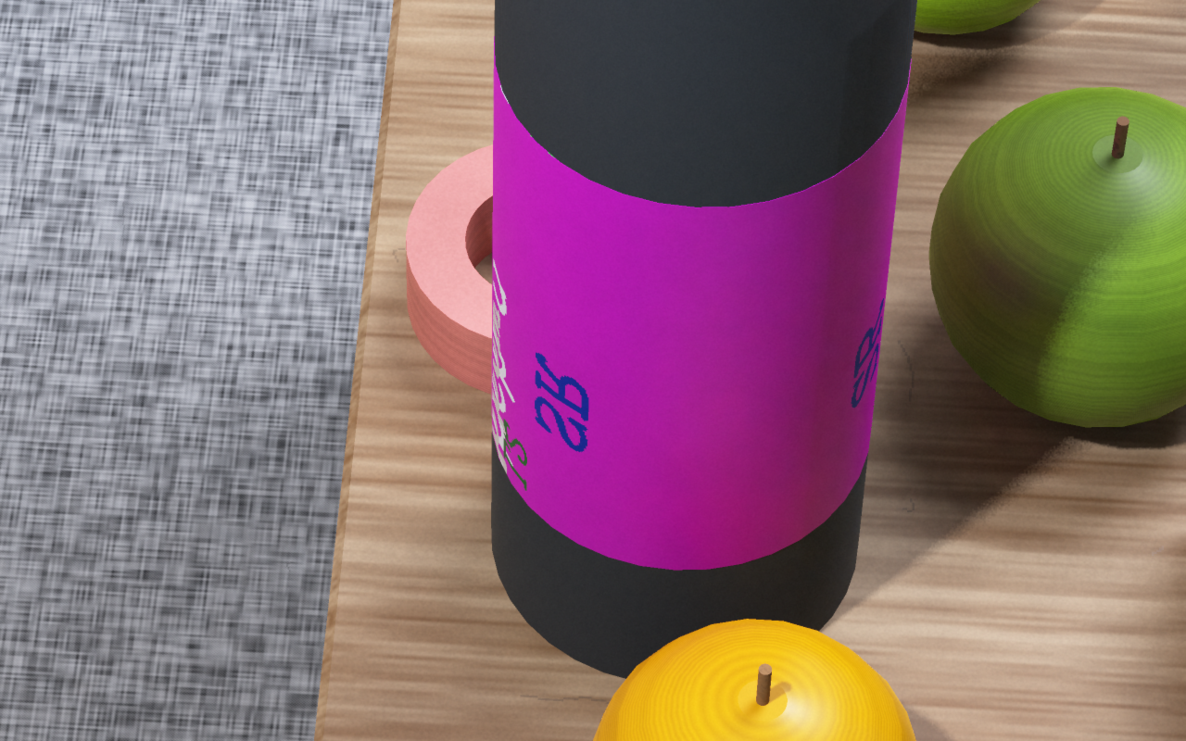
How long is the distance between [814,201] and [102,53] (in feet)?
3.680

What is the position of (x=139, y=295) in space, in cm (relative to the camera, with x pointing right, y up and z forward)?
(-17.6, 2.9, 187.7)

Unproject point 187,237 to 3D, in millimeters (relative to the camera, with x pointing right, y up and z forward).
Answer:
(-159, 52, 1895)

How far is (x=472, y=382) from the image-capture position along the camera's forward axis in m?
1.018

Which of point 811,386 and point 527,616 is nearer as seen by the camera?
point 811,386

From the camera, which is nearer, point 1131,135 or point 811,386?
point 811,386

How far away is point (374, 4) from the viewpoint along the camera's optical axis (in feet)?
6.476

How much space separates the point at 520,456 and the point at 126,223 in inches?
38.36

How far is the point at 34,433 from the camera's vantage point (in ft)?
6.019

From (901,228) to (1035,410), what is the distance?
69 mm

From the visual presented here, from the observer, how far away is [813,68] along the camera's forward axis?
32.77 inches

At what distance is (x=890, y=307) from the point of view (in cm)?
103.5

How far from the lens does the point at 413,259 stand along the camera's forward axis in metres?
1.016

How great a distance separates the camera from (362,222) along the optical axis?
1902mm

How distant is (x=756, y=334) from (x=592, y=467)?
5.4cm

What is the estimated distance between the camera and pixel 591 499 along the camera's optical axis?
0.932 m

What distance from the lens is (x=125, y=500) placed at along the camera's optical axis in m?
1.816

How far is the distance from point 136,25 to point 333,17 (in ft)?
0.262

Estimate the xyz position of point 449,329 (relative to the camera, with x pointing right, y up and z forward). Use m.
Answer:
(-0.030, 0.009, 1.009)

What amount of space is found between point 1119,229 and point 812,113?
0.144 m
